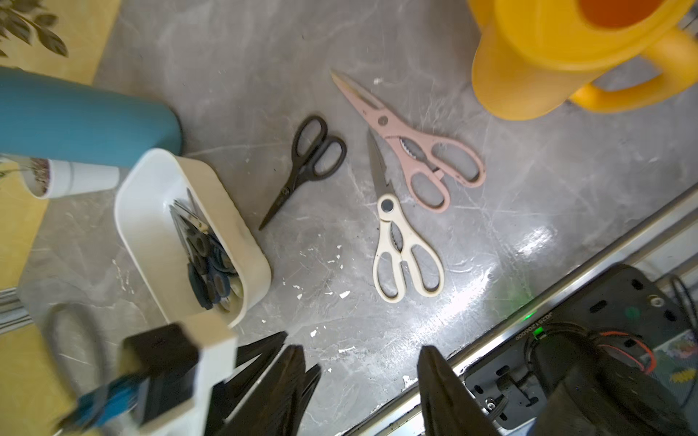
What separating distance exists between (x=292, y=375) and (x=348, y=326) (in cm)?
26.5

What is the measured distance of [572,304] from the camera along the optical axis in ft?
0.794

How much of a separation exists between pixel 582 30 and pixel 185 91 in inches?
18.08

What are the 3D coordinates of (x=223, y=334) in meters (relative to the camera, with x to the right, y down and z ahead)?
(-0.071, 0.059, 0.133)

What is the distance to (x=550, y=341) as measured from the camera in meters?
0.247

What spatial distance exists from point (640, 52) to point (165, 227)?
553 mm

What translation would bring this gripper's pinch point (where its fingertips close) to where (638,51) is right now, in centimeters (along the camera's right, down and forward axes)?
(14.7, -13.2, 3.2)

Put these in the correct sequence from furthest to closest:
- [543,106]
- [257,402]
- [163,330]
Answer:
[543,106] → [163,330] → [257,402]

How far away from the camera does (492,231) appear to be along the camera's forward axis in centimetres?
26.6

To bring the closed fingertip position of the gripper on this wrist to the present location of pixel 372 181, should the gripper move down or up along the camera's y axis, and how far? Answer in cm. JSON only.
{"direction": "up", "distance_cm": 9.2}

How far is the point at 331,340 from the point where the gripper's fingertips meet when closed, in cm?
27.5

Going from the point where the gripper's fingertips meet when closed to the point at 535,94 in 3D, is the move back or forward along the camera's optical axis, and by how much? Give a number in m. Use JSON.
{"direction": "forward", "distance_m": 0.085}

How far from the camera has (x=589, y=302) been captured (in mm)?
237

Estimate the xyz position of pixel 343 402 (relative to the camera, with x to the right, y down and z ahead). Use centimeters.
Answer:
(-1.5, 24.5, 35.1)

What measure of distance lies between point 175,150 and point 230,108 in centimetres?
11.4

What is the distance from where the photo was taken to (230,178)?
14.45 inches

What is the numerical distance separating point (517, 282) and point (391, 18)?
30.3cm

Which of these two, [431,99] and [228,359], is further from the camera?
[431,99]

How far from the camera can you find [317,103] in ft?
1.018

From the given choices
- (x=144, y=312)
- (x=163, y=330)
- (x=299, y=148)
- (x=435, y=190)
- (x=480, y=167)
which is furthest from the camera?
(x=144, y=312)

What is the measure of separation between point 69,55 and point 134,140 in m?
0.262

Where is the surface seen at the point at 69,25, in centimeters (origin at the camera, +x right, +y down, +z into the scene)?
(-45.6, -28.7, 39.2)

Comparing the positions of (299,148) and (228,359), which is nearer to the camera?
(228,359)

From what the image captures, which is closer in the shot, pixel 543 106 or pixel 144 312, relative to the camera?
pixel 543 106

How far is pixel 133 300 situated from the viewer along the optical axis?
0.475 meters

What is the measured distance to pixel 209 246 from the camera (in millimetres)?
356

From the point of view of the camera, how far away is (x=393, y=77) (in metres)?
0.278
